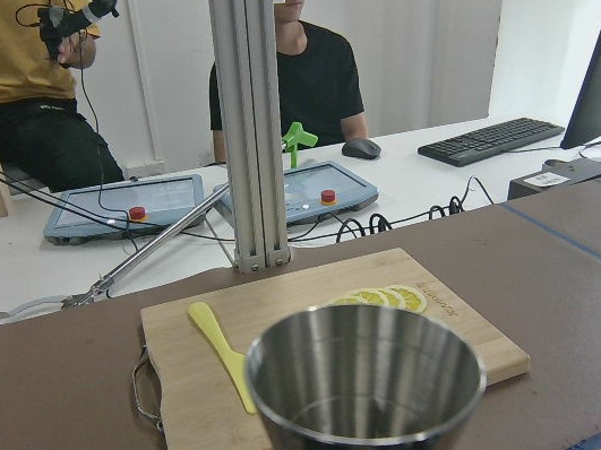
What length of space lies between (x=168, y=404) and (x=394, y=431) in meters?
0.31

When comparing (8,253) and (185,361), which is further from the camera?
(8,253)

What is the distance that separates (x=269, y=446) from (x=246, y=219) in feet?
0.95

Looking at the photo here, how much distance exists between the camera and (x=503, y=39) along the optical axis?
7.309ft

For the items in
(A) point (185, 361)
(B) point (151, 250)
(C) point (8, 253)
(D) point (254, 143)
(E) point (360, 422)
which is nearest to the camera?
(E) point (360, 422)

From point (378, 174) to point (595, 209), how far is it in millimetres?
531

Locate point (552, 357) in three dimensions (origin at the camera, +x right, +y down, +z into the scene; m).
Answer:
(0.246, 0.130, 0.504)

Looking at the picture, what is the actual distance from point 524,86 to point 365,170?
1.49 meters

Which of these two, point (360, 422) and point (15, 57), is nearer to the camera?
point (360, 422)

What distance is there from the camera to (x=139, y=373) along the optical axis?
0.51 meters

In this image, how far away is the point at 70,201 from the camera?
1099 mm

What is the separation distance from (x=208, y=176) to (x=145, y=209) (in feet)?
0.80

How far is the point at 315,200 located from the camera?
41.39 inches

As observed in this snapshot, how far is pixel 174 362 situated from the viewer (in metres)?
0.50

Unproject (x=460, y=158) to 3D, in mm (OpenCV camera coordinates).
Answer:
(387, -161, 1273)

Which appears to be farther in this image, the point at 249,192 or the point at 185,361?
the point at 249,192

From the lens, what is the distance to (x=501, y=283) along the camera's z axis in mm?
626

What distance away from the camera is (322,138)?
5.388 ft

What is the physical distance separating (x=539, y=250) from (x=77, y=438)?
58.2 cm

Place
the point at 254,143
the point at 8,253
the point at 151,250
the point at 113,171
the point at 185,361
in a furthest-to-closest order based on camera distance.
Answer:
the point at 113,171, the point at 8,253, the point at 151,250, the point at 254,143, the point at 185,361

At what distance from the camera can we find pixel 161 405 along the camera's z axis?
44.8 cm

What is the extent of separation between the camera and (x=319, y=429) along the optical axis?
191mm

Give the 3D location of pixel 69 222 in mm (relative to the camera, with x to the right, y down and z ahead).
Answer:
(-437, -5, 1009)
